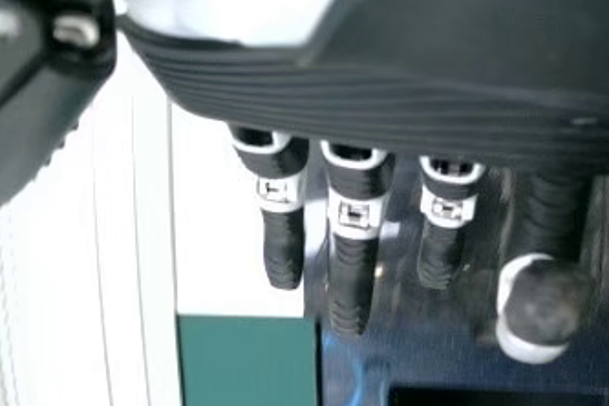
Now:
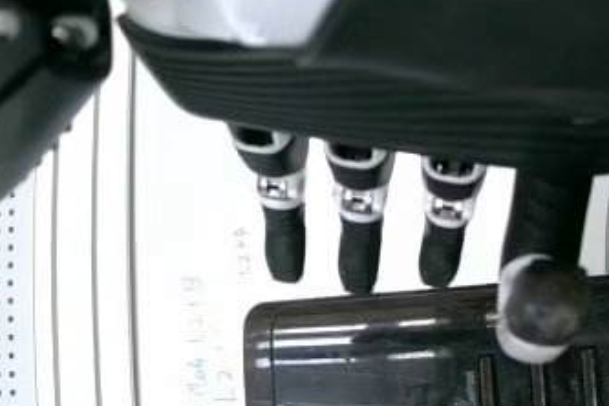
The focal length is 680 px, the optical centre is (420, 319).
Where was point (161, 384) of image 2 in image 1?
[192, 151]
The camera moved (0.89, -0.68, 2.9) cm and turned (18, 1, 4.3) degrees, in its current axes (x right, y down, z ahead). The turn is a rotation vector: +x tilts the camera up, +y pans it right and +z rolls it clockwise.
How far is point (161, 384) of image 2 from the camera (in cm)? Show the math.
In image 1: (192, 151)
Lens distortion: too large to triangulate
Depth by eye ≈ 68.6 cm
